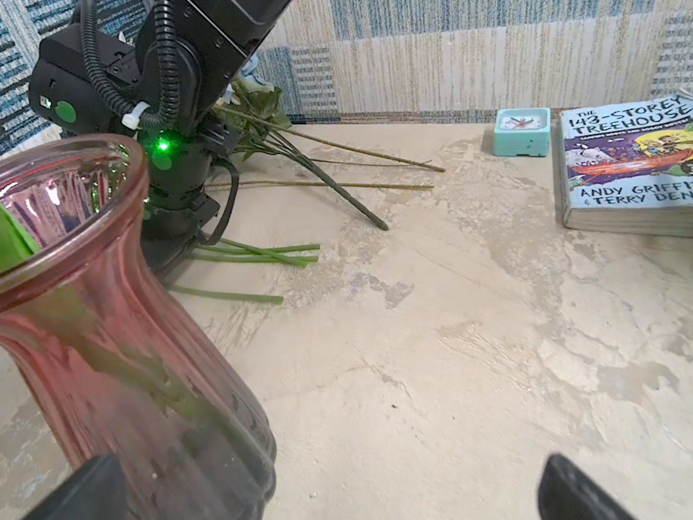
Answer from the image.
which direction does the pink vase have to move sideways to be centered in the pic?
right
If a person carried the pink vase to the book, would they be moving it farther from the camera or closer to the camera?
farther
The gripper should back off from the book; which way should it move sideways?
left
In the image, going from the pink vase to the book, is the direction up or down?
up
